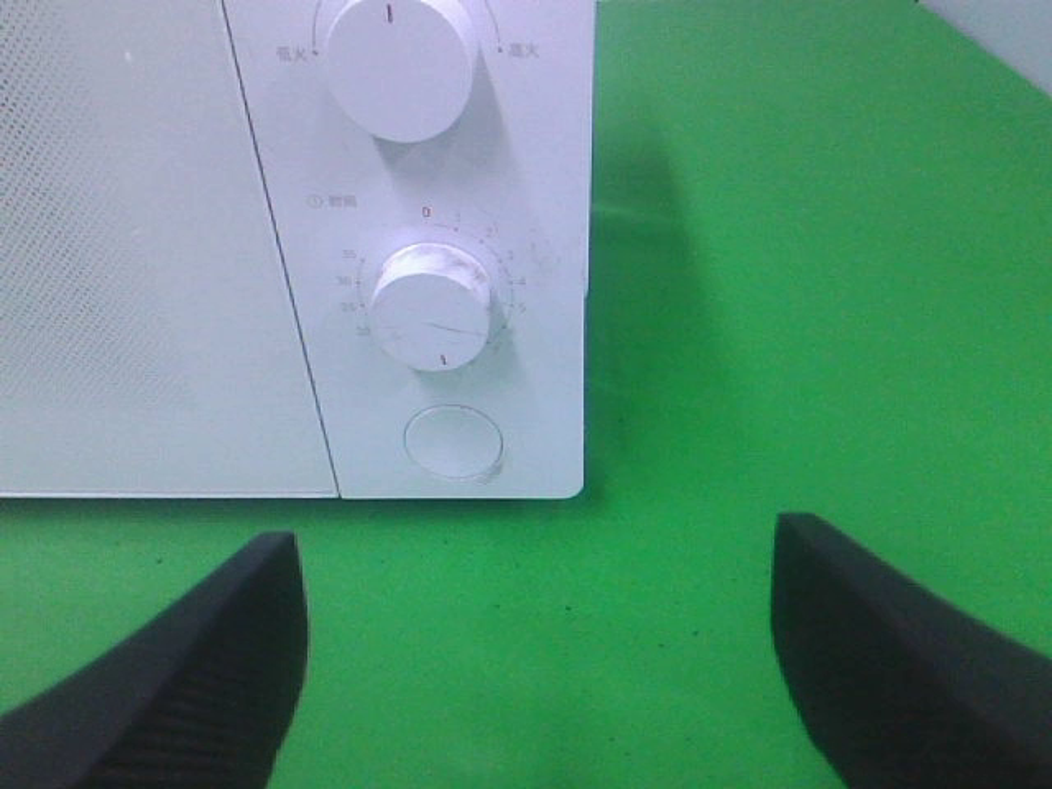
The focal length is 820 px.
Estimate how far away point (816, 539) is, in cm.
10.7
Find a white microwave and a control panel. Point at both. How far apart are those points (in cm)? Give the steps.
White microwave: pixel (148, 249), depth ≈ 25.3 cm
Control panel: pixel (549, 372), depth ≈ 27.4 cm
Difference across the image ≈ 12.9 cm
Depth difference = 27.4 - 25.3 = 2.1 cm
Total distance = √(difference across the image² + depth difference²) = √(12.9² + 2.1²) = 13.1 cm
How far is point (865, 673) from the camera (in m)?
0.094
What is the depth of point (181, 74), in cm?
22.2
